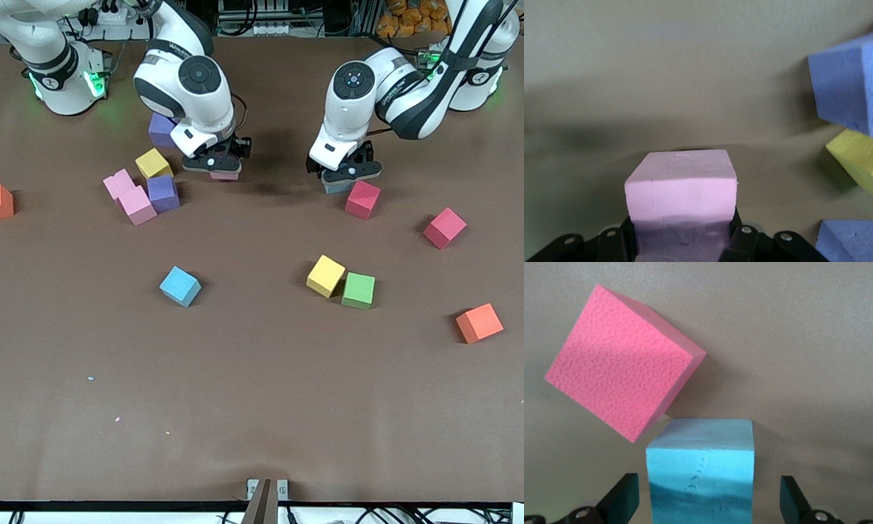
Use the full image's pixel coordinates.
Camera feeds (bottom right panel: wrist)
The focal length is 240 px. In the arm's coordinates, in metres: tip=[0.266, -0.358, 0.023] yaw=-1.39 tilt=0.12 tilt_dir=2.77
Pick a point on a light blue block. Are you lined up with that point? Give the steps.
Light blue block: at (700, 476)
Where the gripper would land: (710, 487)
Offset right in the image ~ 0.000 m
Offset up in the image ~ 0.023 m
Image right, in the arm's axes = (cos(yaw), sin(yaw)) = (cos(-1.39), sin(-1.39)) = (0.180, -0.984)
Image up, in the arm's axes = (-sin(yaw), cos(yaw)) = (0.984, 0.180)
Move = offset right * image right + offset up * image up = 0.000 * (0.180, -0.984) + 0.023 * (0.984, 0.180) = (0.023, 0.004) m
New position = tip + move = (0.266, -0.358) + (0.023, 0.004) = (0.289, -0.354) m
Distance to move = sqrt(0.023**2 + 0.004**2) = 0.023 m
Lined up (within 0.02 m)? 0.023 >= 0.02, so no
